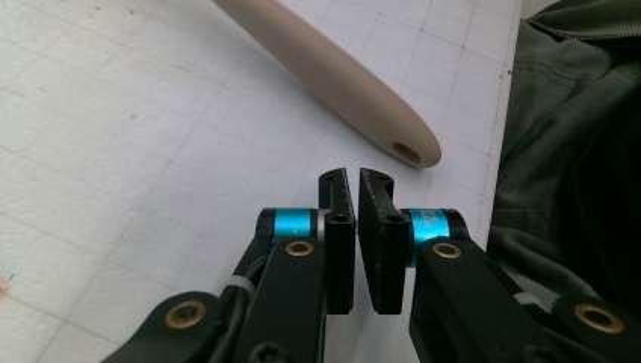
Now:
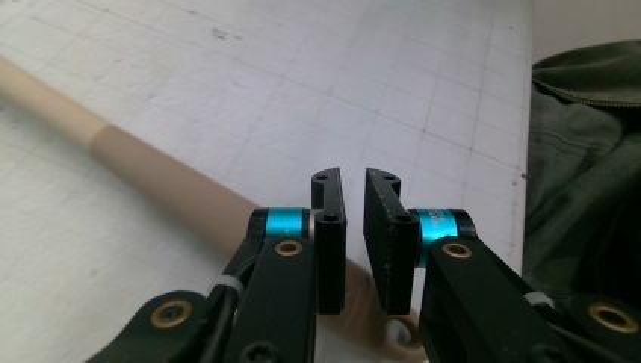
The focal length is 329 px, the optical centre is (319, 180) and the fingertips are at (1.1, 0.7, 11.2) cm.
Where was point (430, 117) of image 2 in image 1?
[427, 19]
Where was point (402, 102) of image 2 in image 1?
[403, 6]
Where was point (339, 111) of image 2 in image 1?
[345, 9]
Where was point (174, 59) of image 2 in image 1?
out of view
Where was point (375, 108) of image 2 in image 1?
[378, 9]
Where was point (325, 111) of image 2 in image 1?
[332, 9]
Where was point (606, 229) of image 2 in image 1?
[587, 144]
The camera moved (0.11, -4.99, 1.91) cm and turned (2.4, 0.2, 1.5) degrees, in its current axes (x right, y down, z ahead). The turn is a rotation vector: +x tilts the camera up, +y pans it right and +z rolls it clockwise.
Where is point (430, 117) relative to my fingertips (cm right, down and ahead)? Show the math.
In image 1: (427, 19)
Lens distortion: small
With the camera's turn undone = (427, 19) rotated by (-2.4, -0.2, -1.5) degrees = (420, 33)
Disparity in y = 33 - 117 = -84 px
Pixels from centre = 33 - 180 = -147 px
Depth = (focal length × move down - pixels from centre × move ahead) / disparity = (329 × (-4.99) - (-147) × 1.91) / (-84) = (-1641.71 - (-280.77)) / (-84) = -1360.94 / (-84) = 16.2 cm
Right of the camera = (x - centre x) × depth / focal length = (430 - 319) × 16.2 / 329 = 5.5 cm
Down from the camera = (y - centre y) × depth / focal length = (117 - 180) × 16.2 / 329 = -3.1 cm
From the fingertips = (right, down, depth) - fingertips = (5.5, -3.1, 16.2) - (1.1, 0.7, 11.2) = (4.4, -3.8, 5.0) cm
Would closing now pinch that exact spot? no
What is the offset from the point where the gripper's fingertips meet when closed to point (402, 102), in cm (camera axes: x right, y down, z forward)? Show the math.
In image 1: (403, 6)
Lens distortion: small
With the camera's turn undone = (403, 6) rotated by (-2.4, -0.2, -1.5) degrees = (396, 21)
Disparity in y = 21 - 102 = -81 px
Pixels from centre = 21 - 180 = -159 px
Depth = (focal length × move down - pixels from centre × move ahead) / disparity = (329 × (-4.99) - (-159) × 1.91) / (-81) = (-1641.71 - (-303.69)) / (-81) = -1338.02 / (-81) = 16.5 cm
Right of the camera = (x - centre x) × depth / focal length = (402 - 319) × 16.5 / 329 = 4.2 cm
Down from the camera = (y - centre y) × depth / focal length = (102 - 180) × 16.5 / 329 = -3.9 cm
From the fingertips = (right, down, depth) - fingertips = (4.2, -3.9, 16.5) - (1.1, 0.7, 11.2) = (3.1, -4.6, 5.3) cm
Would closing now pinch that exact spot? no
